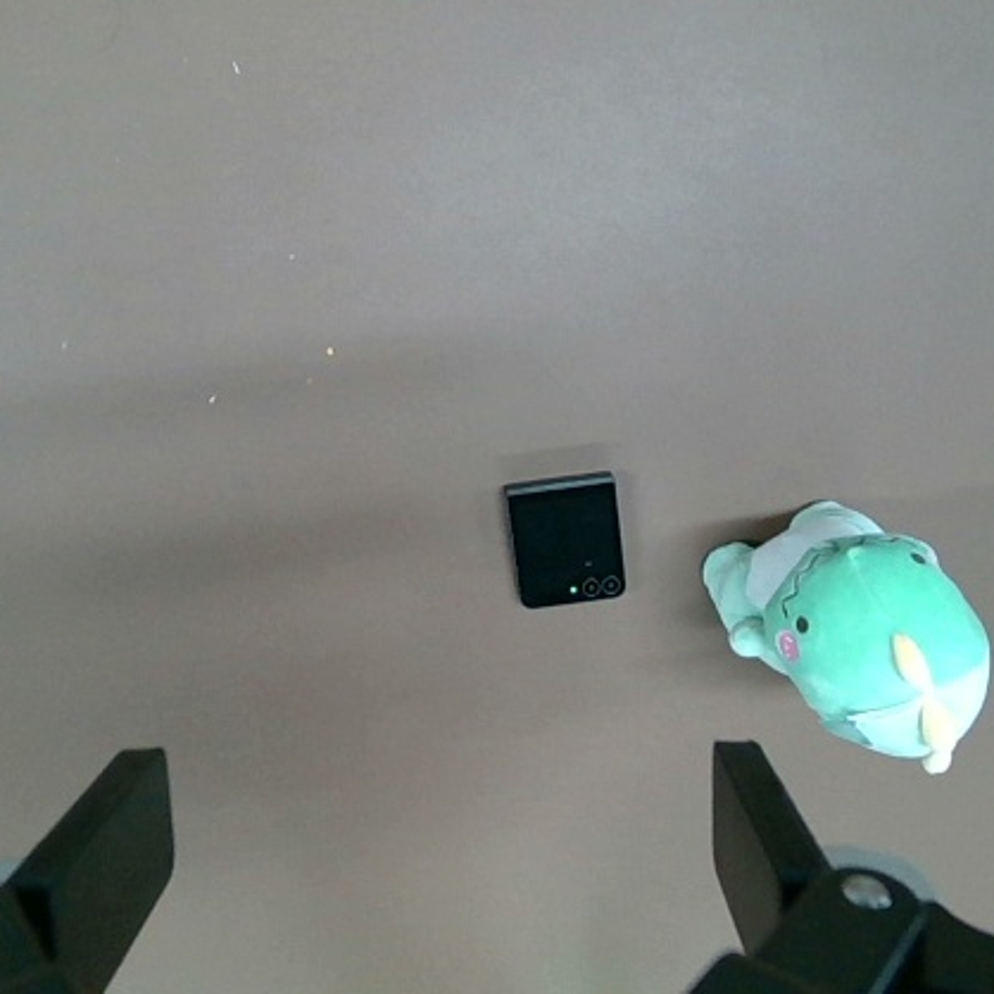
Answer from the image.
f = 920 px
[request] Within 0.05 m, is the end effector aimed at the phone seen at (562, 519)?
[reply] no
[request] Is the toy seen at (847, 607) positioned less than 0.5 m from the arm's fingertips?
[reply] yes
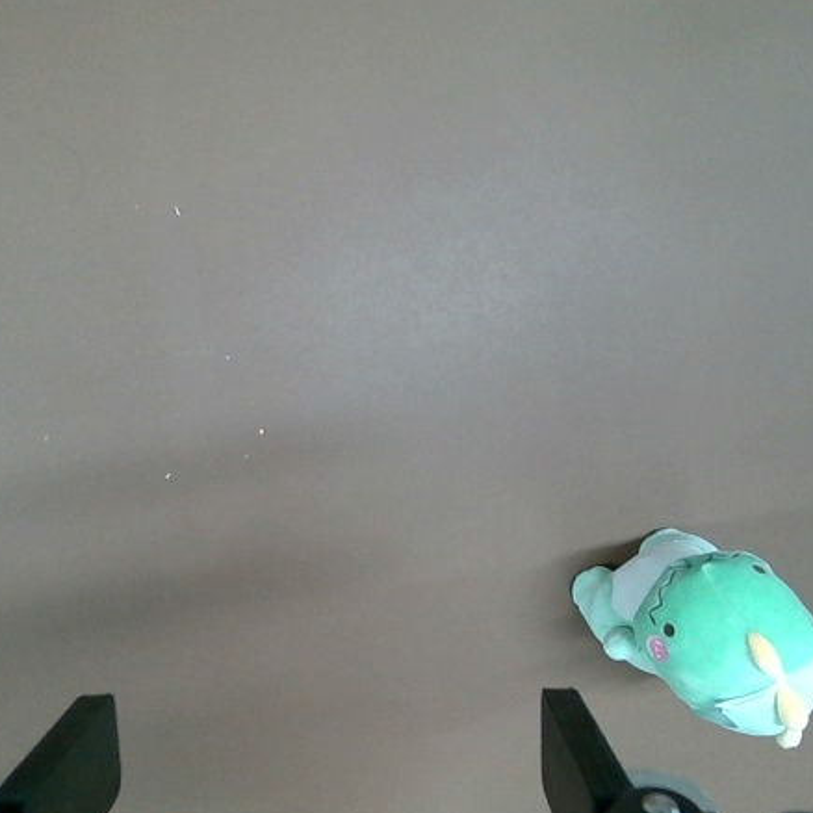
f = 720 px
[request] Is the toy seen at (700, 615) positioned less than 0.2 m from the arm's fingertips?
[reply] no
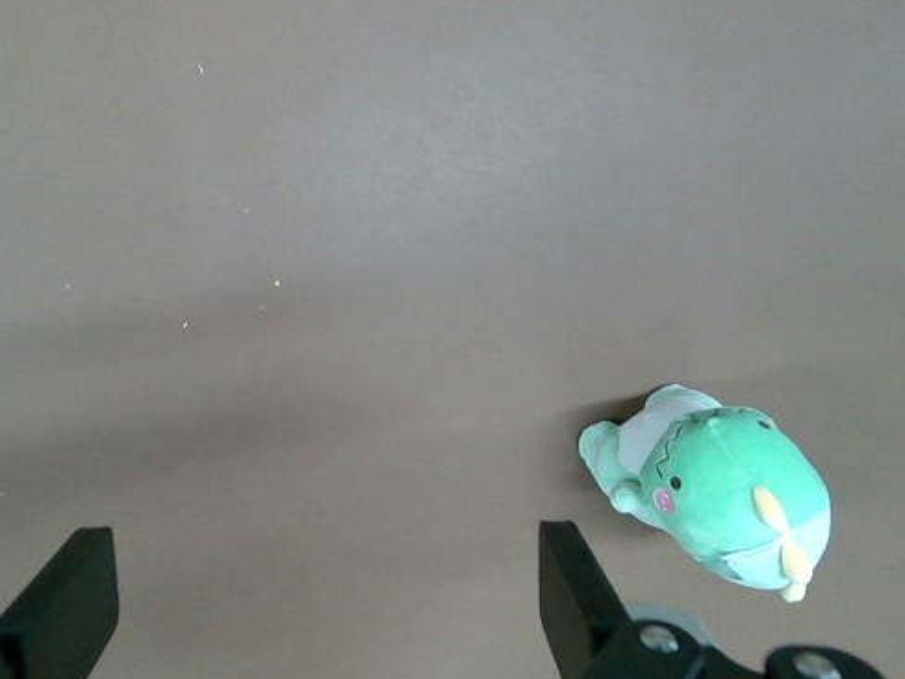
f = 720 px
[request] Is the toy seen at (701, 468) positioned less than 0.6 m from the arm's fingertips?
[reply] yes
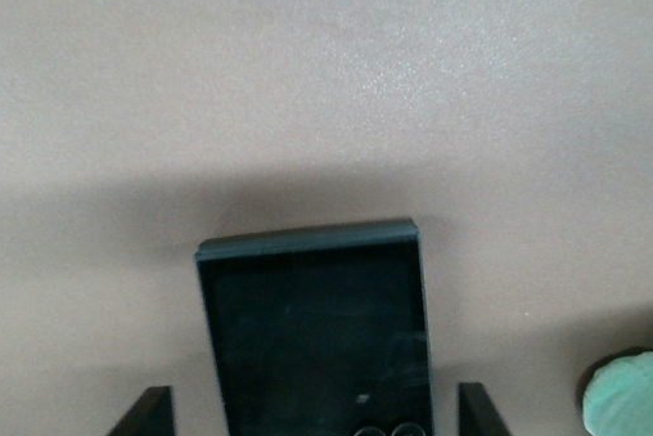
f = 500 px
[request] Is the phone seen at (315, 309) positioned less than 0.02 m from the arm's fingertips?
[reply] no
